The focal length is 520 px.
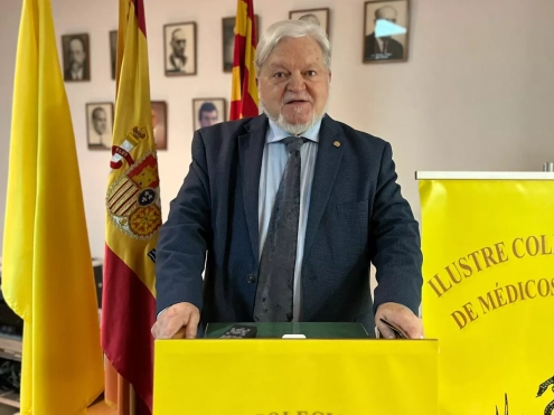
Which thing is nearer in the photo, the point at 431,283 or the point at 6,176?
the point at 431,283

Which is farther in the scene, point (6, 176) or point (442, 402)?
point (6, 176)

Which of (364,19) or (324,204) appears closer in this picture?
(324,204)

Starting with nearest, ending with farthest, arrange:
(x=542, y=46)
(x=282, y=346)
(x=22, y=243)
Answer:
(x=282, y=346) → (x=22, y=243) → (x=542, y=46)

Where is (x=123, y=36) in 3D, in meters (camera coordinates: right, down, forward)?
(-0.47, -0.53, 1.61)

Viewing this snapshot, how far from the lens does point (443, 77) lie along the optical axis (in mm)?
2251

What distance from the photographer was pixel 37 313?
1.44 m

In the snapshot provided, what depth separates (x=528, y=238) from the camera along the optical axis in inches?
58.7

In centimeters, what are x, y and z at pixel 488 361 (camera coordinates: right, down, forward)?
(62, 46, 151)

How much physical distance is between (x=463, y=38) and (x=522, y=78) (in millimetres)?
299

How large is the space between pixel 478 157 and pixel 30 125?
5.72 ft

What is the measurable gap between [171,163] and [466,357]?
188cm

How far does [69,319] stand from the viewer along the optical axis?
1.50 metres

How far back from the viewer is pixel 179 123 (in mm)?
2811

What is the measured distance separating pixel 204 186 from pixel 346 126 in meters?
0.38

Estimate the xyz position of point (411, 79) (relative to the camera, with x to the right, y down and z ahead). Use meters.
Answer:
(0.60, -0.57, 2.31)

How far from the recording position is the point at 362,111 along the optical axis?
242 cm

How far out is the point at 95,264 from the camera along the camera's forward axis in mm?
2856

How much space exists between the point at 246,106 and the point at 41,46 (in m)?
0.85

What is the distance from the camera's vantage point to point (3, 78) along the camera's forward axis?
10.6 ft

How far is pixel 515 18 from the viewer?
2113 mm

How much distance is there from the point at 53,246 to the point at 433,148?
5.31 ft

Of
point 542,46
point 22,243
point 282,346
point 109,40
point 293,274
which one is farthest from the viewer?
point 109,40
